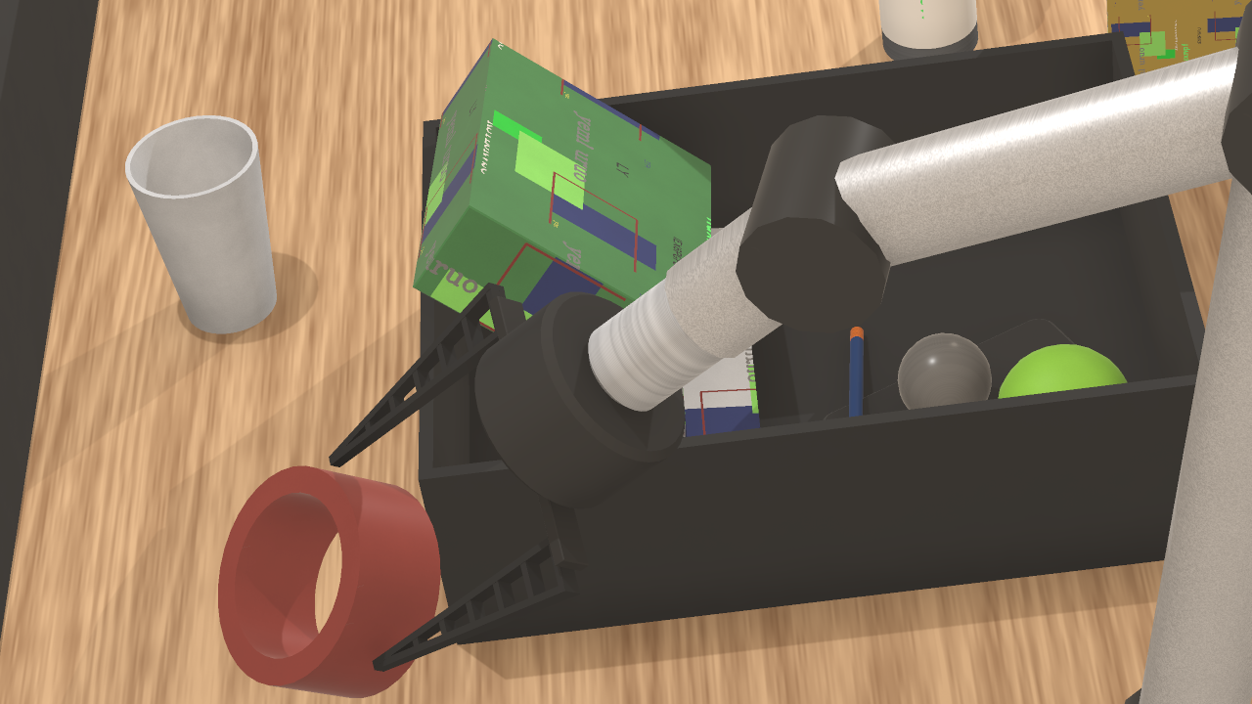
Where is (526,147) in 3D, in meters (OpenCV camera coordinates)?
(-0.053, -0.109, 1.688)

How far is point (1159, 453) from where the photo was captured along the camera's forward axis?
5.243 ft

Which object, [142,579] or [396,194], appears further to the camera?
[396,194]

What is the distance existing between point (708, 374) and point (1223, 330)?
21.25 inches

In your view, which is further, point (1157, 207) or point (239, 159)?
point (239, 159)

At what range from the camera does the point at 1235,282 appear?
119.8 cm

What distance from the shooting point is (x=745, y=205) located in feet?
6.092

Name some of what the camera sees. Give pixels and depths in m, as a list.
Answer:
- box [552,194]: 1.661 m
- cup [208,218]: 1.818 m

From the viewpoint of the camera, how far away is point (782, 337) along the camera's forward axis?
1.814m

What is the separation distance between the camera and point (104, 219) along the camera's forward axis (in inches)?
78.18

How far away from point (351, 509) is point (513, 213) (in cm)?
25.1

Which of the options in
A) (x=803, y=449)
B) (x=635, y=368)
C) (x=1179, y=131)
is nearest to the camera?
(x=1179, y=131)

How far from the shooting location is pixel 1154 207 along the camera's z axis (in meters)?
1.686

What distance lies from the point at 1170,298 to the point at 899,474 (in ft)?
0.606

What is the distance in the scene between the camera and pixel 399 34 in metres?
2.096

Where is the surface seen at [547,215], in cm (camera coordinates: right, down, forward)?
(-4.1, -7.0, 163.8)

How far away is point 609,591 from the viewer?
1.646m

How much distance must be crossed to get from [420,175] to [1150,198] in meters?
0.852
